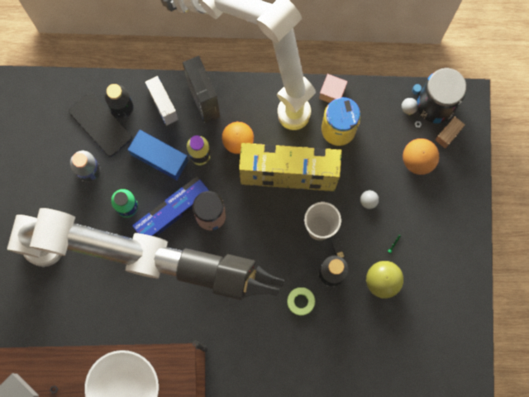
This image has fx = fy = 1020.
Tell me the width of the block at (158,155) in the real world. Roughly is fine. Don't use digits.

five centimetres

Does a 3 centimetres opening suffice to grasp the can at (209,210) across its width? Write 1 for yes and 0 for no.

0

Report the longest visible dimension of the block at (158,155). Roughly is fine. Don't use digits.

twelve centimetres

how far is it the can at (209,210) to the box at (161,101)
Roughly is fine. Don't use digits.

twenty-eight centimetres

